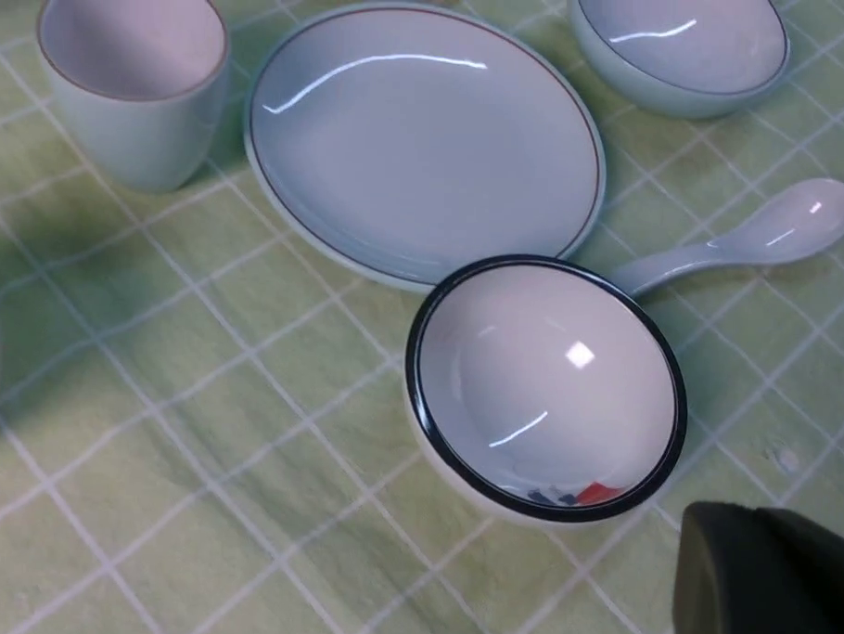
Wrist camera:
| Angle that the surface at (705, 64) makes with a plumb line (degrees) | 89 deg |
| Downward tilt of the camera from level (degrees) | 58 deg |
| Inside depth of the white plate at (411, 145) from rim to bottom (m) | 0.013 meters |
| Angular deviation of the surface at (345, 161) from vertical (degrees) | 86 deg |
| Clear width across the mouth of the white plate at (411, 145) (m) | 0.163 meters |
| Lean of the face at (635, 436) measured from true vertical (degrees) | 37 deg |
